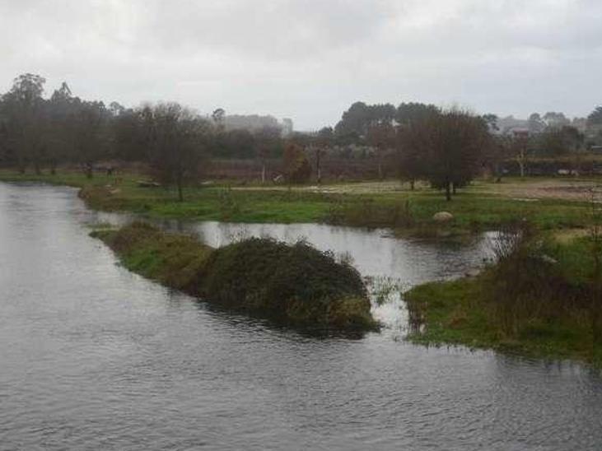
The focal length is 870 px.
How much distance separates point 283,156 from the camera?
74901 millimetres

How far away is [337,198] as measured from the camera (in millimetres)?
49709

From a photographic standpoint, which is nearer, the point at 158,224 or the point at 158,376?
the point at 158,376

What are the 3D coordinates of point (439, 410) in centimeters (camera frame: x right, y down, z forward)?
(218, 291, 1362)

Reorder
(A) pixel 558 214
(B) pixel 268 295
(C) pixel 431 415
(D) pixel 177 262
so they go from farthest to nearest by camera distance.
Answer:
1. (A) pixel 558 214
2. (D) pixel 177 262
3. (B) pixel 268 295
4. (C) pixel 431 415

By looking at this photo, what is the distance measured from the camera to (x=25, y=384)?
1536cm

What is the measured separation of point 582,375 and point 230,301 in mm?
9642

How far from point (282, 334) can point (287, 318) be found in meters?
1.44

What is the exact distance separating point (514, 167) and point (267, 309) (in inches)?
2417

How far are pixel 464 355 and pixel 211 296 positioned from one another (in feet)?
27.2

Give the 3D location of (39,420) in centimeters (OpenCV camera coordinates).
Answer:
(-403, 301, 1352)

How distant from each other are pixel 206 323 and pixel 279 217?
21.8 metres

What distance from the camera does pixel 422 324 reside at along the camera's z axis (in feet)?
63.0

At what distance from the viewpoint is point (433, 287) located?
22.6m

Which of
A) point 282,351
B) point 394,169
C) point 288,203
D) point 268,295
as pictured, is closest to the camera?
point 282,351

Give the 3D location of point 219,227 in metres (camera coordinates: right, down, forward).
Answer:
(-3.67, 0.09, 39.30)

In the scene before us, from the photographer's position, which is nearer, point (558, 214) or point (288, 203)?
point (558, 214)

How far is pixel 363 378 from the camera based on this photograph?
15.4 meters

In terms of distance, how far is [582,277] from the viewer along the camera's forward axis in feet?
64.5

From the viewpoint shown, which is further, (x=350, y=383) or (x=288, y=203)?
(x=288, y=203)

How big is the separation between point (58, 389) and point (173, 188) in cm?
4612

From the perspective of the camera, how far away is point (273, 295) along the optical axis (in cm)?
2105

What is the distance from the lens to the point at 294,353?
17201 mm
